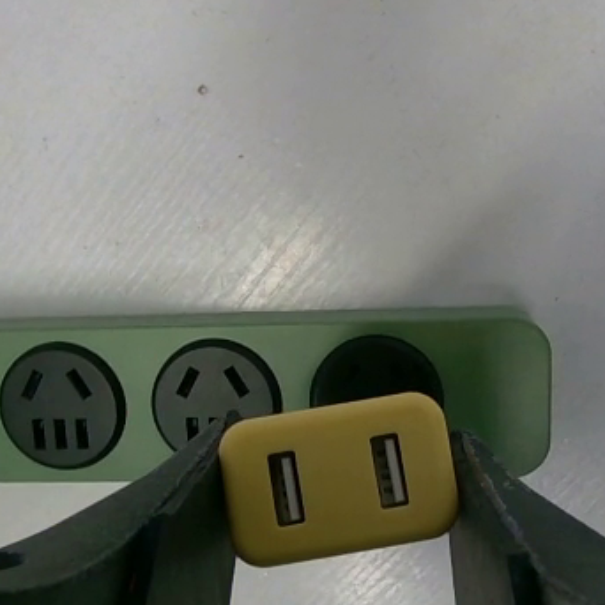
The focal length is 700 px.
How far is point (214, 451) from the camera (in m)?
0.12
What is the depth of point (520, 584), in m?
0.07
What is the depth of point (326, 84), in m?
0.20
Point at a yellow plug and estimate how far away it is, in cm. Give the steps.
Pixel: (340, 480)
Edges: (227, 498), (452, 460)
Span in pixels = √((452 − 227)² + (498 − 460)²) = 228 px
Physical span ≈ 3.9 cm
Depth = focal length × physical span / span in pixels = 700 × 3.9 / 228 = 12.0 cm
